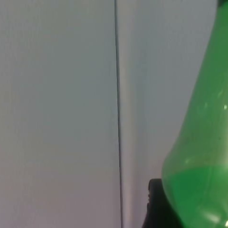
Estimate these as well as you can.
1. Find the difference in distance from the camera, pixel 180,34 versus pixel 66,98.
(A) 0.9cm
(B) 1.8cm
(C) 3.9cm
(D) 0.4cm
C
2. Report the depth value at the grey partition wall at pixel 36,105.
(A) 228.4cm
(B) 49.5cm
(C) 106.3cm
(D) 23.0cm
D
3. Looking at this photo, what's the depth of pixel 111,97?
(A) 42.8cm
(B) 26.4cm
B
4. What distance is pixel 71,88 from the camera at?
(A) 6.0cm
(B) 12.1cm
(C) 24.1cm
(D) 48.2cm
C
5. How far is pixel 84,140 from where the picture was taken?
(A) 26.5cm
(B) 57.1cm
A
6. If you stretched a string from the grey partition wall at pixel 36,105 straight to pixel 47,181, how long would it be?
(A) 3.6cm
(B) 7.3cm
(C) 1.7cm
B
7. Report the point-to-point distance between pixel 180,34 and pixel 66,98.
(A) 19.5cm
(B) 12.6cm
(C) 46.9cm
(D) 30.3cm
B
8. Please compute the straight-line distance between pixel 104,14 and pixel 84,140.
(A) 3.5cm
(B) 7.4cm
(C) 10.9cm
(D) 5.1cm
C
